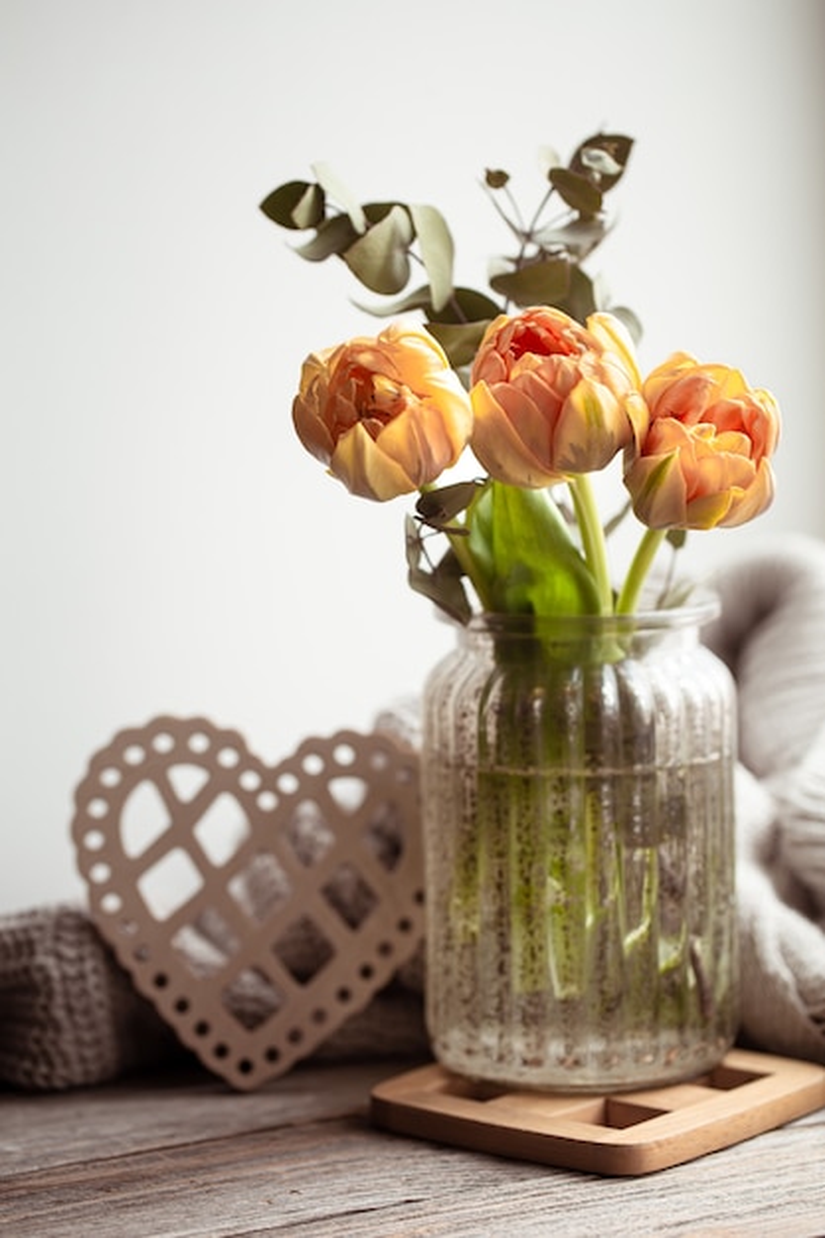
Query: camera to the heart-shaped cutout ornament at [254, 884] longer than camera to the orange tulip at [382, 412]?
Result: yes
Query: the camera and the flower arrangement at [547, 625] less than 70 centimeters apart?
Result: no
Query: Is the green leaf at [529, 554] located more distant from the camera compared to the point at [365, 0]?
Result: no
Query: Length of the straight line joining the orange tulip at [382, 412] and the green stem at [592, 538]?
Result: approx. 10.3 centimeters
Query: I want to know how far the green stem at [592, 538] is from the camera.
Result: approx. 92.6 centimeters
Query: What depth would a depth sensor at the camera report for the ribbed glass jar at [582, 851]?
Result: approx. 92.7 centimeters
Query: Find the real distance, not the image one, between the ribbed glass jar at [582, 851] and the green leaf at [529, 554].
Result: approx. 9.9 centimeters
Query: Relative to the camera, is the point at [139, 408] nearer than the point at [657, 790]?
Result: no
